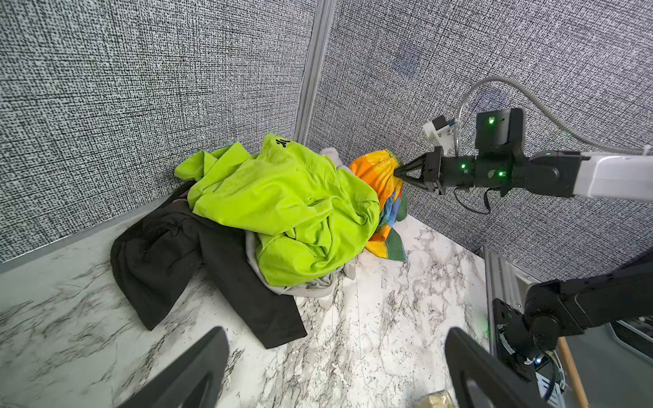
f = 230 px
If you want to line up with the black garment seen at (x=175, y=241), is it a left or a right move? Left, no doubt.
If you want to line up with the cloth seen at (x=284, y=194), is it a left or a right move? Left, no doubt.
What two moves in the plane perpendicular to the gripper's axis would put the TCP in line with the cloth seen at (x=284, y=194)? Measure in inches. The sideways and vertical offset from the gripper's axis to the cloth seen at (x=284, y=194) is 3.2 in to the left and 2.8 in down.
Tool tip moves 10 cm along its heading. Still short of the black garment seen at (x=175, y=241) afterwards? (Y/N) Y
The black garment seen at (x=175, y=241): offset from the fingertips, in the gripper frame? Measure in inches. It's 9.3 in to the left, 4.2 in down and 8.9 in forward in the gripper's frame.
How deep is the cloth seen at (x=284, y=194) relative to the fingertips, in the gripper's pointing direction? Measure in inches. I'd say 12.0 in.
